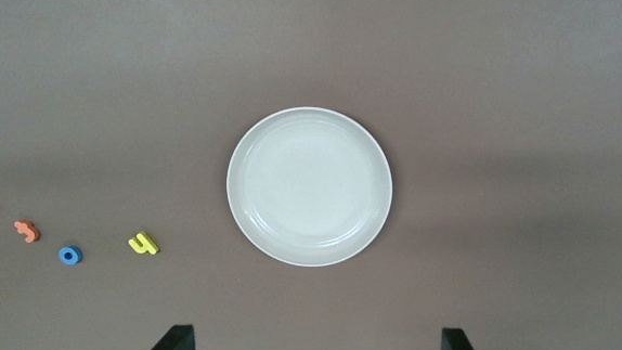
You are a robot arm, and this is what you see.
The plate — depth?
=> 52.3 centimeters
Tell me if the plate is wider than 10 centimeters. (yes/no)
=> Yes
